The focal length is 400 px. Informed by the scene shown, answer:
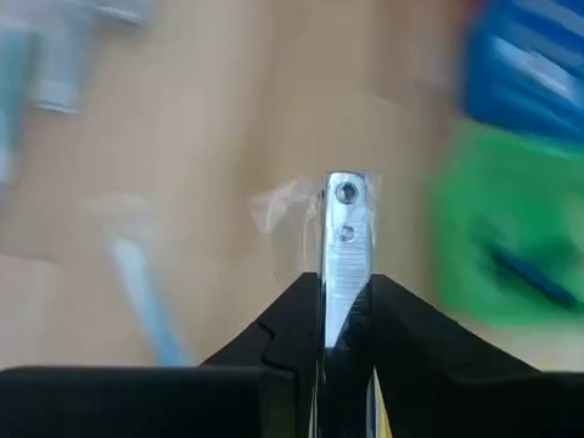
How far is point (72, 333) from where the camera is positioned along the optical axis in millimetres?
195

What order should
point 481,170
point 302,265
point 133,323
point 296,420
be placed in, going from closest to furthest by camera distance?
point 296,420
point 133,323
point 302,265
point 481,170

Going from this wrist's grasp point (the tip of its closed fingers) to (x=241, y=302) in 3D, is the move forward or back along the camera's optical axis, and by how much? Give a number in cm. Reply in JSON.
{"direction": "forward", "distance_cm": 11.1}

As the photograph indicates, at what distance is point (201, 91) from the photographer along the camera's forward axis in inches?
9.74

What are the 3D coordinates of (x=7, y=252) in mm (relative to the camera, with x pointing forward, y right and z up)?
(198, -138, -16)

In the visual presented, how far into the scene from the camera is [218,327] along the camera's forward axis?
213 millimetres

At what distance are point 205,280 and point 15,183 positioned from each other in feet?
0.35

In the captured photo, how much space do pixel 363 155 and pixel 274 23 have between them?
11.2 centimetres

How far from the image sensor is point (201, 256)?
22.0 cm

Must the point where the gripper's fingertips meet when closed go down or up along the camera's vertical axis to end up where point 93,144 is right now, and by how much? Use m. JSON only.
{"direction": "up", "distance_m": 0.060}

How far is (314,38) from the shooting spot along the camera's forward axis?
0.922 ft

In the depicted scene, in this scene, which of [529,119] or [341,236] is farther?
[529,119]

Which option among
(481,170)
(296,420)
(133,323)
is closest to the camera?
(296,420)

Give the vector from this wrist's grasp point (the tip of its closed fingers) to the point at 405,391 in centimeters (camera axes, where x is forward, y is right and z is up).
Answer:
(-3.5, 0.5, -1.4)

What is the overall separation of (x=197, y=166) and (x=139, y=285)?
7.4 centimetres

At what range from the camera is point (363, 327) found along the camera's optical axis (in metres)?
0.09

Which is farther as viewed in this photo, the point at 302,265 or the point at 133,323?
the point at 302,265

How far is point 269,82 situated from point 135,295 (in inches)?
6.13

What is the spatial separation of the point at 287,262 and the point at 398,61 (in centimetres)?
17.9

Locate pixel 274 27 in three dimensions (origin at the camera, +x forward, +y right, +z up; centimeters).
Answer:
(27.5, -1.2, 13.3)

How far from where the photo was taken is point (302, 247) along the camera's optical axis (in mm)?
237

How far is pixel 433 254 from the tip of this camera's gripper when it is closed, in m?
0.16

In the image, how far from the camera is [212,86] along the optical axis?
0.821ft

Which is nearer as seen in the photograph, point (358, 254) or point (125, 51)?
point (358, 254)

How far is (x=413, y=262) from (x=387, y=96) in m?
0.12

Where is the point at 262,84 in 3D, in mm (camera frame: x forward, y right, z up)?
(260, -19, 88)

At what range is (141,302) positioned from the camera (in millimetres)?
207
